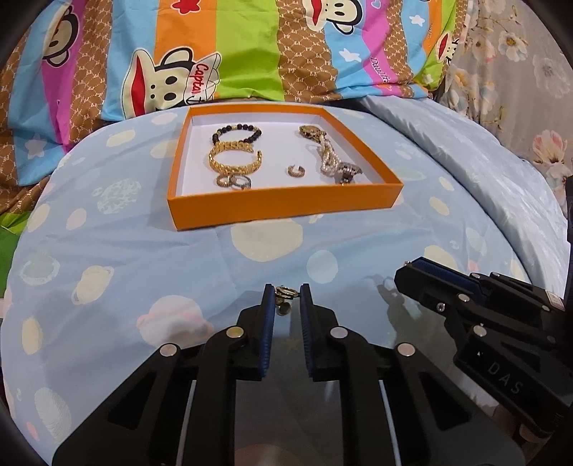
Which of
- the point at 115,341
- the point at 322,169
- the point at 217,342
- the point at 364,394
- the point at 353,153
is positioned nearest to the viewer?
the point at 364,394

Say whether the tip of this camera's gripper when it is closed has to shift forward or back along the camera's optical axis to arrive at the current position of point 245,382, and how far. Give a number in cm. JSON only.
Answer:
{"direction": "back", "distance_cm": 3.0}

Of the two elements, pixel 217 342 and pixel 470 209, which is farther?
pixel 470 209

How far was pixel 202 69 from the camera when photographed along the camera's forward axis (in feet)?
1.123

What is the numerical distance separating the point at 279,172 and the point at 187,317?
16.5cm

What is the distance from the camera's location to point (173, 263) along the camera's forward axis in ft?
0.463

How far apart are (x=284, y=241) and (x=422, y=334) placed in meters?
0.130

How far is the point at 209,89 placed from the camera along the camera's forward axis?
366mm

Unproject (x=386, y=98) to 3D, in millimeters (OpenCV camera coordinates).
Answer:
(269, -360, 466)

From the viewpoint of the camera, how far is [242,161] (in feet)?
0.751

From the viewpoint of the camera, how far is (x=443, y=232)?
204mm

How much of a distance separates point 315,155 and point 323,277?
16.9 centimetres

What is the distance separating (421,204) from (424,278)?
0.532 feet

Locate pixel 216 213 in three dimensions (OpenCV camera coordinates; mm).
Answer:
(-51, -15, 157)

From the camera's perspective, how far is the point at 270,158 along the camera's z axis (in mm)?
240

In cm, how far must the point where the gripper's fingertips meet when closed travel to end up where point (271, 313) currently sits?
3.2

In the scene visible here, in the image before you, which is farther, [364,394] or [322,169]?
[322,169]

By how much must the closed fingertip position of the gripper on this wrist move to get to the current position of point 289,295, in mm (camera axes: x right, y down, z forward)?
(3, 3, 1)

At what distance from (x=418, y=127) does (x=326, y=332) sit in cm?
46.3

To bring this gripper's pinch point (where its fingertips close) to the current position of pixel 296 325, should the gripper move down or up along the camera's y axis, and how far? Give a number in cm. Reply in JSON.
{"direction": "down", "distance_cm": 2.2}

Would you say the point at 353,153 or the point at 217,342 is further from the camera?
the point at 353,153

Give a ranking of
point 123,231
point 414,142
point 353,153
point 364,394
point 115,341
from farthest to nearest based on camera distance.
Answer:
point 414,142 → point 353,153 → point 123,231 → point 115,341 → point 364,394

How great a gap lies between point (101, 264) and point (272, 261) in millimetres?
138

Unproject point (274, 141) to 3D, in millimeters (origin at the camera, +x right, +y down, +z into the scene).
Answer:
(-15, -120, 270)

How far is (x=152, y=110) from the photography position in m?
0.331

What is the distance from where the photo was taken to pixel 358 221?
0.630 ft

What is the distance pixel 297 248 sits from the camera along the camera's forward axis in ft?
0.541
